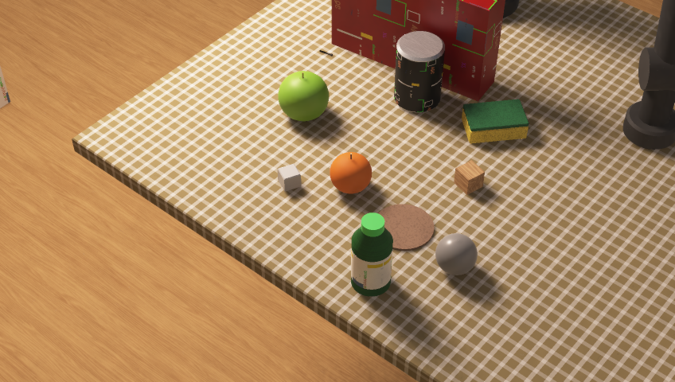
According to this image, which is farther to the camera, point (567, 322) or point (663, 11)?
point (663, 11)

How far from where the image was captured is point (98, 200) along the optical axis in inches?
102.07

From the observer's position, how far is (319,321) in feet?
7.679

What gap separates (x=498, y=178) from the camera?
62.94 inches

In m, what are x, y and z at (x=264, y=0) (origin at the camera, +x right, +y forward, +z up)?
(-0.213, 3.155, 0.557)

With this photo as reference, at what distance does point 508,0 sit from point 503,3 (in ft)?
0.729

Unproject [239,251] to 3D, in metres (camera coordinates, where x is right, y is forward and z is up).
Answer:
(-0.137, 1.504, -0.084)

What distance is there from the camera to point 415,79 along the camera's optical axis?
164.7 centimetres

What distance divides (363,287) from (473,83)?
1.435 feet

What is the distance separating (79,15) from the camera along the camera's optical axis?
310.4 centimetres

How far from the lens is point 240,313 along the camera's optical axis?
2355mm

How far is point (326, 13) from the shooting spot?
74.08 inches

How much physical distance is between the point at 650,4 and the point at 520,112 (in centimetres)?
167.2

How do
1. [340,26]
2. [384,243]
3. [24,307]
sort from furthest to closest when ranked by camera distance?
[24,307]
[340,26]
[384,243]

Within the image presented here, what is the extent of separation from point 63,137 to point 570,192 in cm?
156.9

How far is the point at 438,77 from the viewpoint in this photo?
1.662 m

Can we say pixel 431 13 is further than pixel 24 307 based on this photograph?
No
